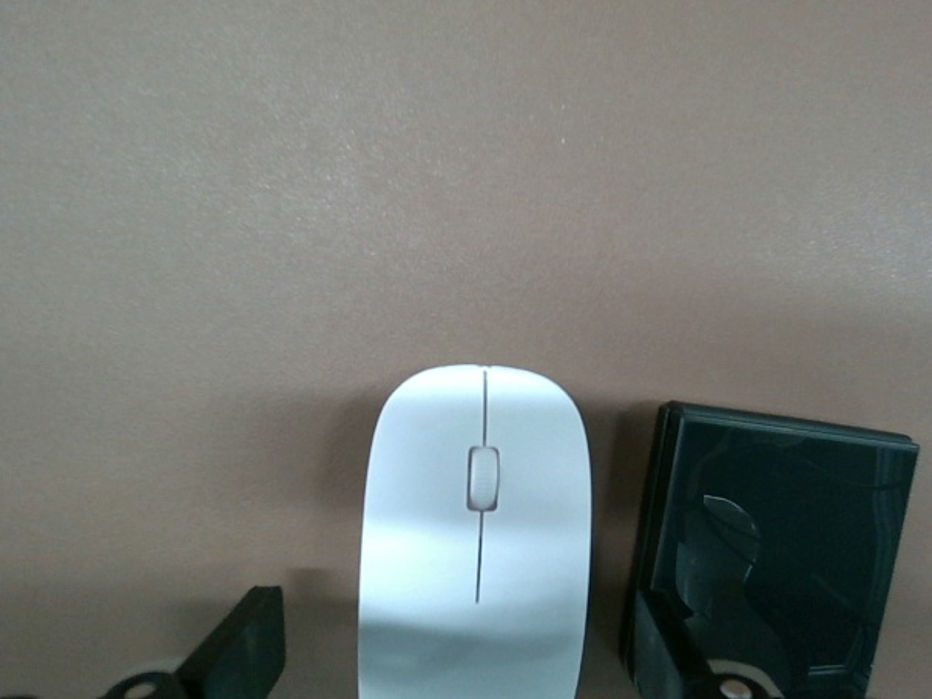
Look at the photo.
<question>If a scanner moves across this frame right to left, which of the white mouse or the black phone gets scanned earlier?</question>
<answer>the black phone</answer>
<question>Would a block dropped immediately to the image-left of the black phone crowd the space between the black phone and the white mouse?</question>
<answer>yes</answer>
